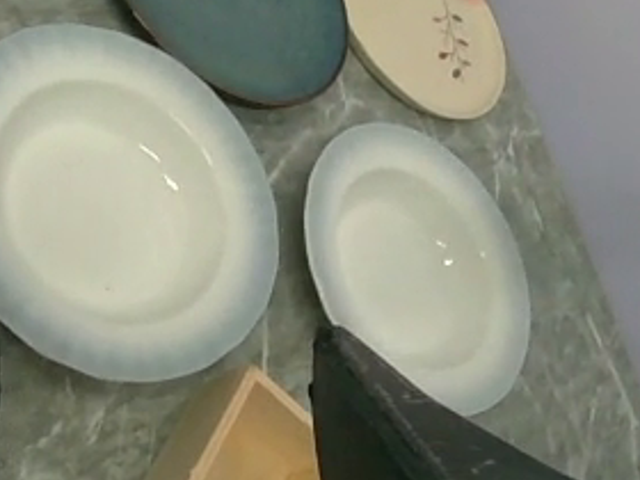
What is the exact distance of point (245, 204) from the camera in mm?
542

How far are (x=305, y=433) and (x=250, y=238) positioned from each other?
0.385 feet

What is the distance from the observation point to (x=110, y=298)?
46.9 centimetres

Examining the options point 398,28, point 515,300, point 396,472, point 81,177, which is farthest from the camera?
point 398,28

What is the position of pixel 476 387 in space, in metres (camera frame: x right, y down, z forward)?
(0.102, 0.098, 0.616)

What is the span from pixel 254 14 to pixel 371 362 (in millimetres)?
560

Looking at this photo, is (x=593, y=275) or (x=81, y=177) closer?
(x=81, y=177)

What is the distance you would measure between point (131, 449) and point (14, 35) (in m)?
0.231

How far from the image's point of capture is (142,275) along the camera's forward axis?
0.498 meters

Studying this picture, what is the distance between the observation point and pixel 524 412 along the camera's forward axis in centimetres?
70.5

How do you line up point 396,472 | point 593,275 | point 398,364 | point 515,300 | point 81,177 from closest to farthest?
point 396,472 < point 81,177 < point 398,364 < point 515,300 < point 593,275

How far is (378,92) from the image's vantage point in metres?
0.730

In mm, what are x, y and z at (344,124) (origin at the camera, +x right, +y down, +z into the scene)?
(16, -87, 687)

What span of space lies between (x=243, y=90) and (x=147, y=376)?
236 millimetres

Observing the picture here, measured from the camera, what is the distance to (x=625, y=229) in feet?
2.826

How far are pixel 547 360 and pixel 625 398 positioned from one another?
0.102 metres

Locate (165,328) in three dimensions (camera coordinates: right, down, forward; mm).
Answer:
(-81, 46, 465)

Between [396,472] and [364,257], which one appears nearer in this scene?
[396,472]

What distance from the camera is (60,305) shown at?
1.400 feet

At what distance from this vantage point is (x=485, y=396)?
615 mm

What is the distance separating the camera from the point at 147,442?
47.8 centimetres

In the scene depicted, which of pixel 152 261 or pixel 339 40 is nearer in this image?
pixel 152 261

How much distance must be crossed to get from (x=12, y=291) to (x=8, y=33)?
18.5cm
